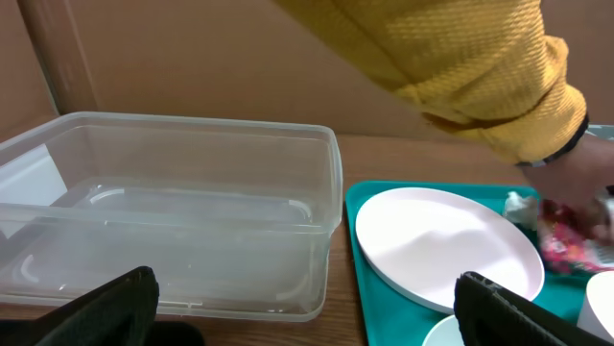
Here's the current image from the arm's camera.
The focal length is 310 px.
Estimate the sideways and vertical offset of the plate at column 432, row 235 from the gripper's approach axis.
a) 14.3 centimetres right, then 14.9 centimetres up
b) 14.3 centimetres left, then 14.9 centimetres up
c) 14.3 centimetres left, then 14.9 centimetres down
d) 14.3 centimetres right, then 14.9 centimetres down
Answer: d
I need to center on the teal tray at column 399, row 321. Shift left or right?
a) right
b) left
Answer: a
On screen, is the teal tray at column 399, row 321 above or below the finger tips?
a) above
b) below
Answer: b
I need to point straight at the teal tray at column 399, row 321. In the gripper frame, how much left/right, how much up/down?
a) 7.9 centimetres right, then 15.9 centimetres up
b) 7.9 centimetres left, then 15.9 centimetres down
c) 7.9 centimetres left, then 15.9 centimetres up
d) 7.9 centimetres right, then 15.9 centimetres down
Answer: d
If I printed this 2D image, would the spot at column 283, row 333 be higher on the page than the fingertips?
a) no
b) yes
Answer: a
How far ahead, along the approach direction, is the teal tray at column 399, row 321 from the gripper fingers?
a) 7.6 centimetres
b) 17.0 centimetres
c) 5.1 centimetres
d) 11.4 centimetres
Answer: d
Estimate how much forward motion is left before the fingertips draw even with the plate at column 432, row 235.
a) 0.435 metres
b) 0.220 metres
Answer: b
